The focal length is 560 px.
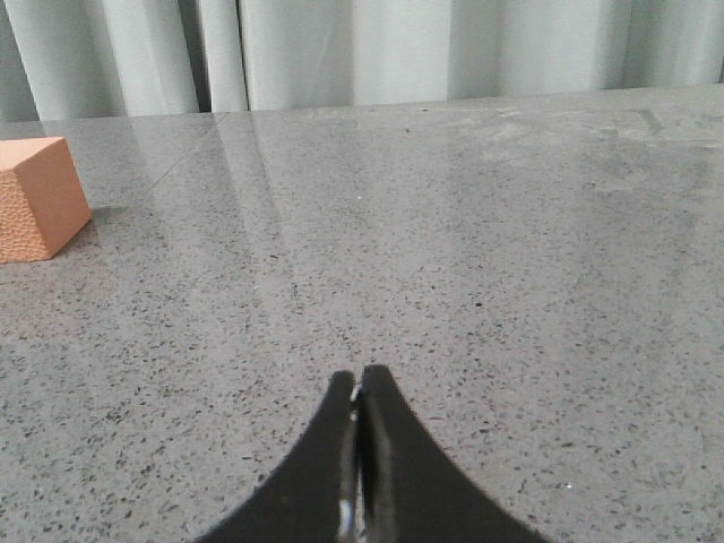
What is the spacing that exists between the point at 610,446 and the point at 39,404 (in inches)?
8.82

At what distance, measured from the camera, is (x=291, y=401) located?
0.225 meters

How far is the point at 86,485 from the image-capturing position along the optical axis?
0.196 meters

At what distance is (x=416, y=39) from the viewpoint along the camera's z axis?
0.607 meters

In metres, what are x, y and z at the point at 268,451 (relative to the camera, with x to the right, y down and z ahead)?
(-0.033, 0.070, 0.203)

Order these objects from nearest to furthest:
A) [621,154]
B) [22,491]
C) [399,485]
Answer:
[399,485]
[22,491]
[621,154]

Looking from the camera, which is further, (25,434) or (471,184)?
(471,184)

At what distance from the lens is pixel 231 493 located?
18.9 centimetres

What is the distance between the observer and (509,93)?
2.114 ft

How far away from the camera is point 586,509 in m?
0.175

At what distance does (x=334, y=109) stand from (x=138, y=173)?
9.47 inches

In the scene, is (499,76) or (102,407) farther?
(499,76)

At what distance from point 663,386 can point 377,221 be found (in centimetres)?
19.7

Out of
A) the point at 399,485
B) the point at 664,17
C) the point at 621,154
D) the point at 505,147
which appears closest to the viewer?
the point at 399,485

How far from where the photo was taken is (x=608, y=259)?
0.306m

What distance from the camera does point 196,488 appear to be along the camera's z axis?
7.55 inches

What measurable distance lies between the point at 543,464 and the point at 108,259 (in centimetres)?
27.4

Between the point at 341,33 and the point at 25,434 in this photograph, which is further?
the point at 341,33

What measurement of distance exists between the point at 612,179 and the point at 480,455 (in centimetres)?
27.9

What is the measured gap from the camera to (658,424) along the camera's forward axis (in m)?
0.203

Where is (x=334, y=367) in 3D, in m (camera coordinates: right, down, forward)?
(-0.010, 0.047, 0.241)

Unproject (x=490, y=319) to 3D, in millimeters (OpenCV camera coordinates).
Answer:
(63, 29, 264)

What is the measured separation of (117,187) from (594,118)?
0.435 metres
